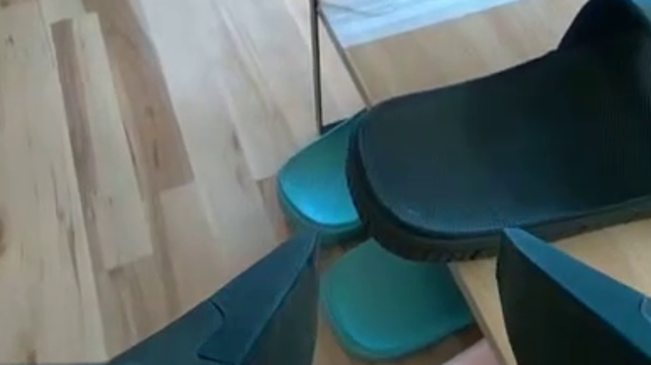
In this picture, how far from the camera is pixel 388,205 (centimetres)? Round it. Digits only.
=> 22
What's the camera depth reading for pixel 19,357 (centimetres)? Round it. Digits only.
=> 38
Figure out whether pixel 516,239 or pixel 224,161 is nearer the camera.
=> pixel 516,239
